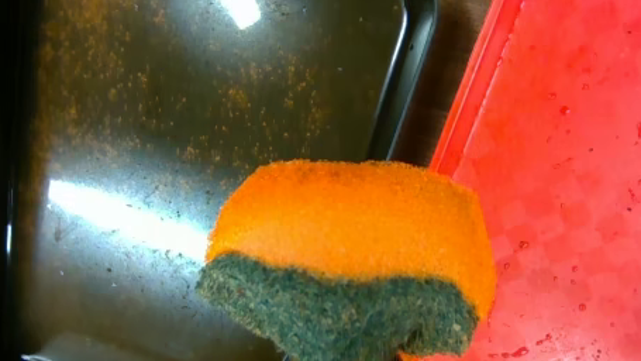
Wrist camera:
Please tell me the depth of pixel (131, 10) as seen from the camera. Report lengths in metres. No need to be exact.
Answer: roughly 0.21 m
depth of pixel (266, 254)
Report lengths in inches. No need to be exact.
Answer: roughly 3 in
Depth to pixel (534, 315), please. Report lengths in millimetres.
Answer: roughly 215 mm
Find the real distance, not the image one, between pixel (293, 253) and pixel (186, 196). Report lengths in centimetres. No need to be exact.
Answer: roughly 18 cm
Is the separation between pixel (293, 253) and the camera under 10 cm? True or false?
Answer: true
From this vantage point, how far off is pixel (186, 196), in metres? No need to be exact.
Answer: roughly 0.23 m
